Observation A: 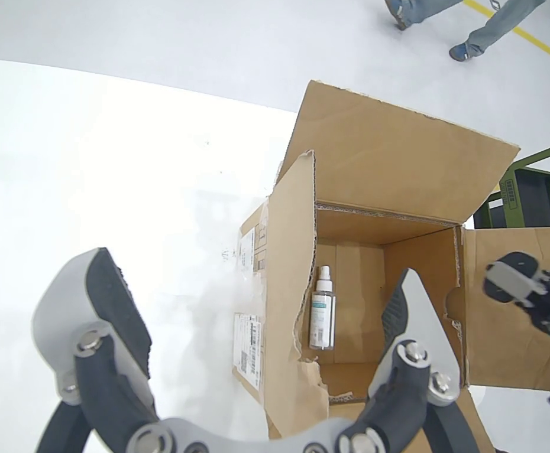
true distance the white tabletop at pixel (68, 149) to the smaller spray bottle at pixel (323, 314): 46 cm.
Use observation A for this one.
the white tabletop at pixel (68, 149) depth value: 41 cm.
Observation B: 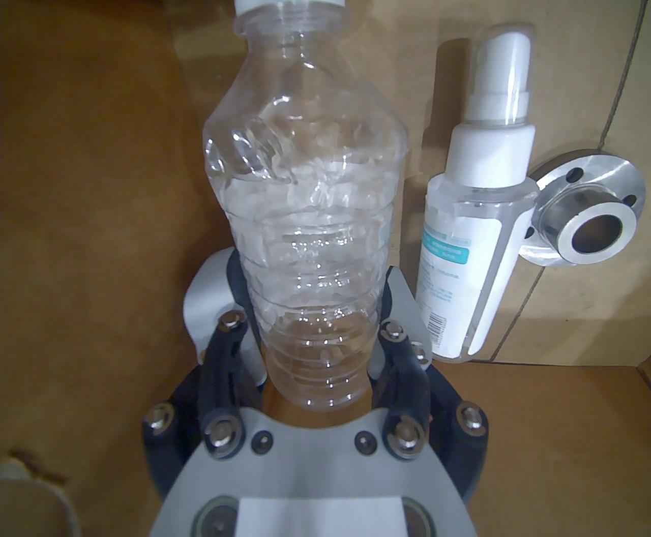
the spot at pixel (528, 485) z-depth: 12 cm.
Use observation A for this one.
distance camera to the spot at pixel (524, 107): 212 cm.
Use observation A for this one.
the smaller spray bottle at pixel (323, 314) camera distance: 44 cm.
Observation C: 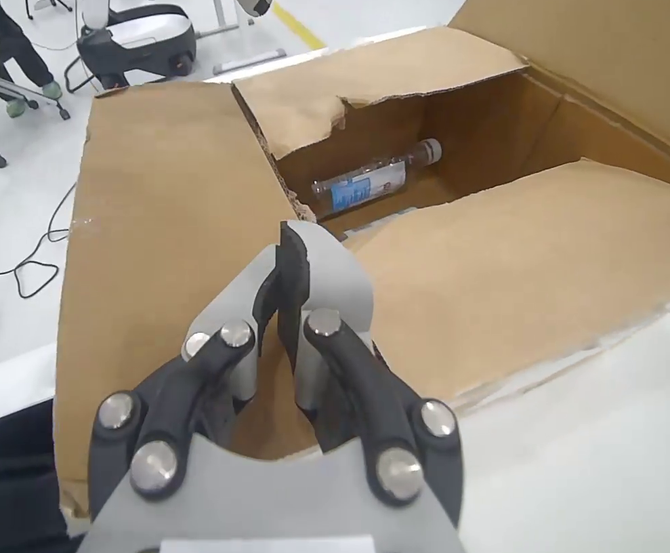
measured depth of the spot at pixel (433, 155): 38 cm.
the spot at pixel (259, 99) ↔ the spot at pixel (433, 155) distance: 22 cm.
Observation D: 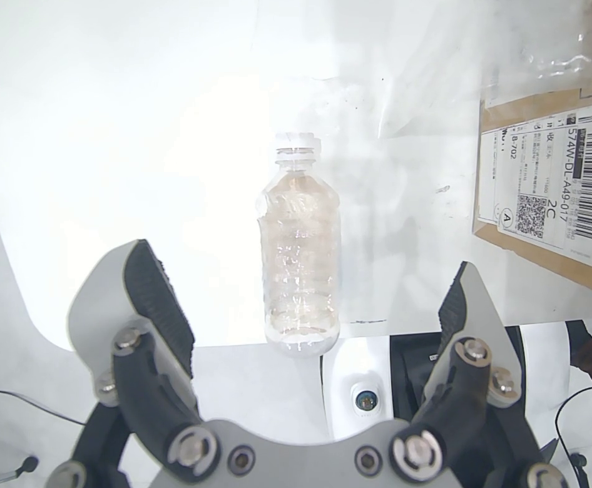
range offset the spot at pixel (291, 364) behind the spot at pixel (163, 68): 80 cm.
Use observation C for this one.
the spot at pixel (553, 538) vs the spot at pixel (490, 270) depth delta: 7 cm.
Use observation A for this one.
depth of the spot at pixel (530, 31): 246 cm.
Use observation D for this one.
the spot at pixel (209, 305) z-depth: 31 cm.
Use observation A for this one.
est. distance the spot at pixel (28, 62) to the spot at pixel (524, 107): 296 cm.
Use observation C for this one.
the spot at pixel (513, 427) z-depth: 28 cm.
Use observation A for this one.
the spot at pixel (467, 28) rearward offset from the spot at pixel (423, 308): 194 cm.
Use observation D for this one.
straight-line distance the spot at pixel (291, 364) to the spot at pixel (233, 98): 96 cm.
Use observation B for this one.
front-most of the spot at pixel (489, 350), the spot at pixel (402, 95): The spot at pixel (402, 95).
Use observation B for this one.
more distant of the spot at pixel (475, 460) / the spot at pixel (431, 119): The spot at pixel (431, 119).
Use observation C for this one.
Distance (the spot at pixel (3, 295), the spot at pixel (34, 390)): 77 cm.
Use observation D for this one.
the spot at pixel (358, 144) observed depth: 26 cm.
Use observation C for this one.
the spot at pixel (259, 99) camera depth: 24 cm.
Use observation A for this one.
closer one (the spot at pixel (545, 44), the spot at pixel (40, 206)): The spot at pixel (40, 206).
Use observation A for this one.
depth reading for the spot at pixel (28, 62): 97 cm.
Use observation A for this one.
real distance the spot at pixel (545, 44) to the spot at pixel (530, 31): 25 cm.
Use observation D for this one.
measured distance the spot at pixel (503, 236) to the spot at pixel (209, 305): 27 cm.
